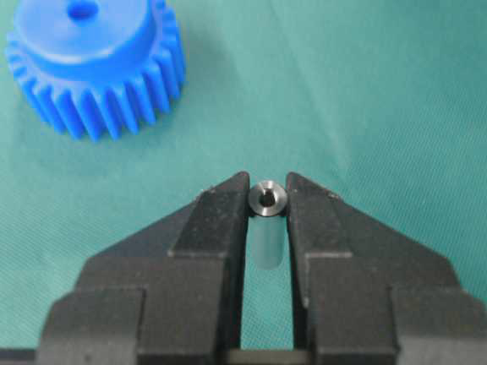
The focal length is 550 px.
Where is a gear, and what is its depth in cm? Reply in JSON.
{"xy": [95, 56], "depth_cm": 23.2}
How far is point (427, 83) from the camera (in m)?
0.279
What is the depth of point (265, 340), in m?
0.214
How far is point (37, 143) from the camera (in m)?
0.262
